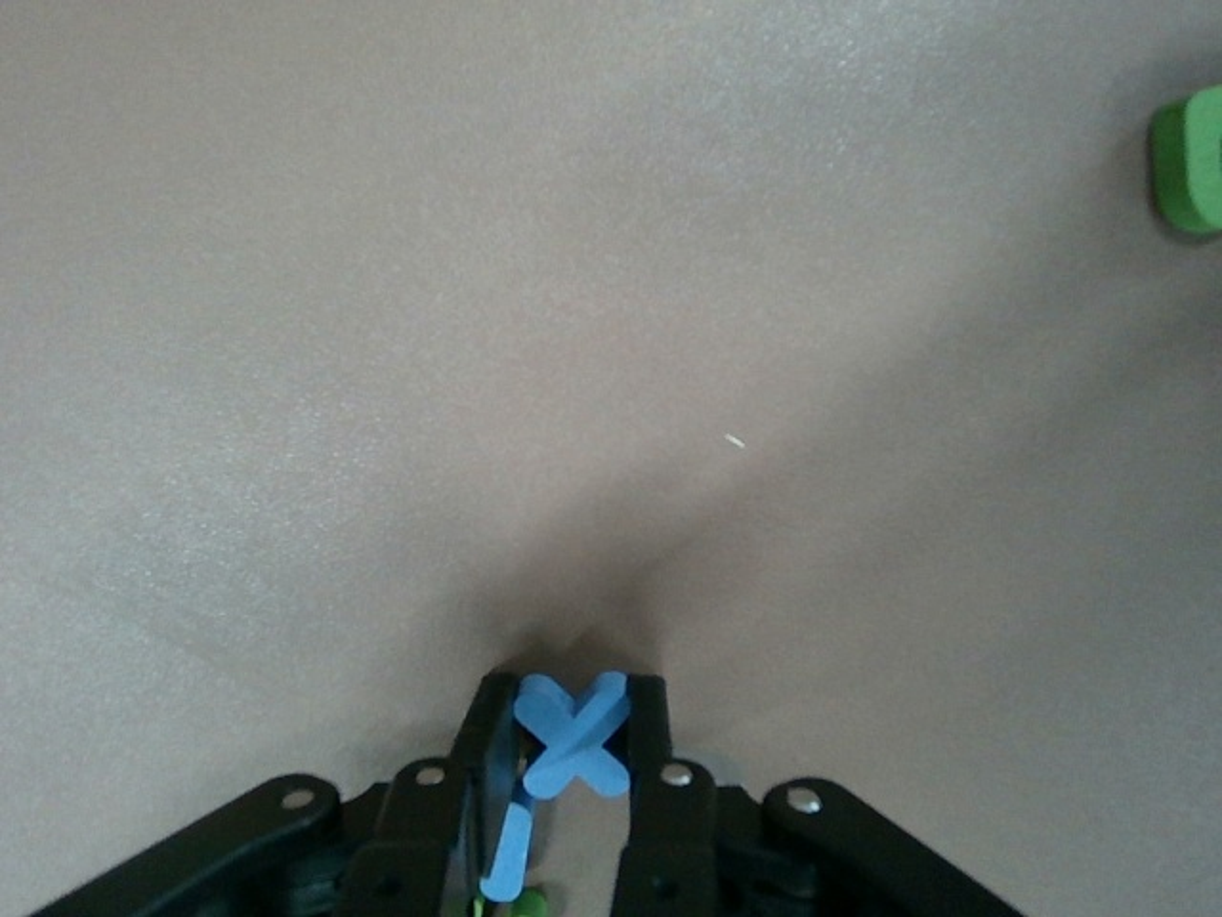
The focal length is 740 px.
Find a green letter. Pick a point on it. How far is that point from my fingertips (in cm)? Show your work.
Where the fingertips would meet: at (570, 746), depth ≈ 16.4 cm
Green letter: at (1188, 165), depth ≈ 13.1 cm
Forward = object depth − fingertip depth = 13.1 − 16.4 = -3.3 cm
Right of the fingertips ≈ 11.2 cm
Down from the fingertips ≈ -11.6 cm
Total distance = √(forward² + right² + down²) = √((-3.3)² + 11.2² + (-11.6)²) = 16.5 cm
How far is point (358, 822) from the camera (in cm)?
11.3
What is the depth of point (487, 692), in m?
0.151
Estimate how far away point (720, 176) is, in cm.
13.8
